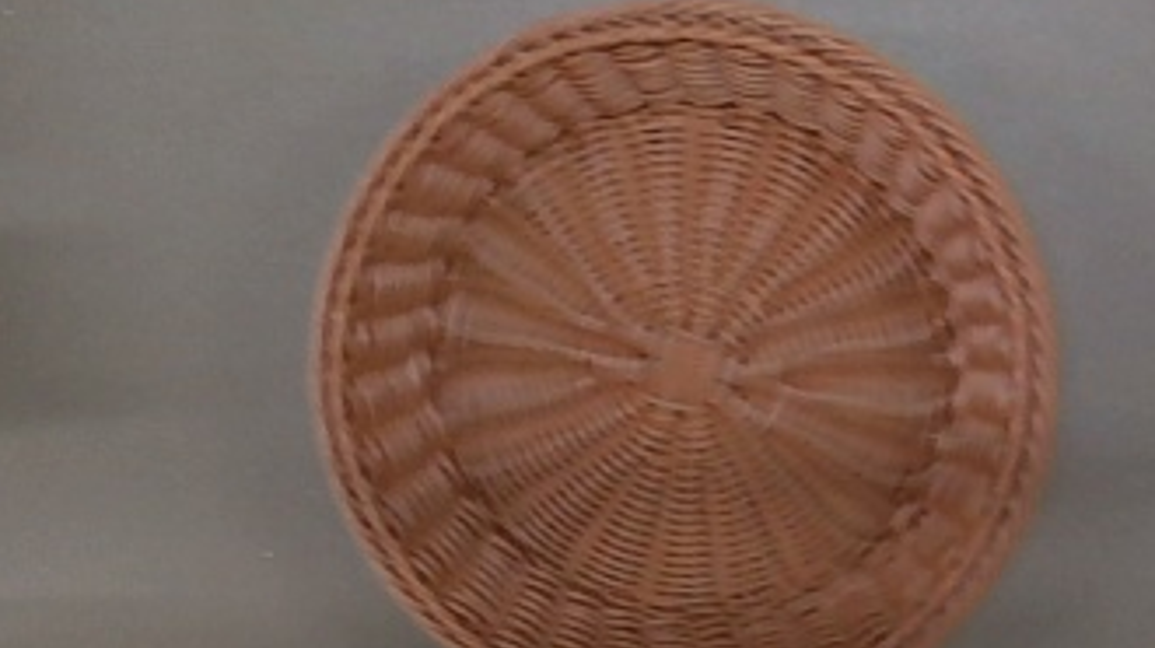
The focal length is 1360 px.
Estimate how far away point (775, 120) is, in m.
0.556
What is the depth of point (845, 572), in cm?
58.5
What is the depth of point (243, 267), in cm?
58.9
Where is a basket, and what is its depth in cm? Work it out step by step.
Position in the image: (687, 352)
Opposite edges: (316, 366), (1051, 366)
Apparent size = 1051 − 316 = 735 px
Real size ≈ 29.0 cm
Distance from the camera = focal length × real size / apparent size = 1360 × 29.0 / 735 = 53.7 cm
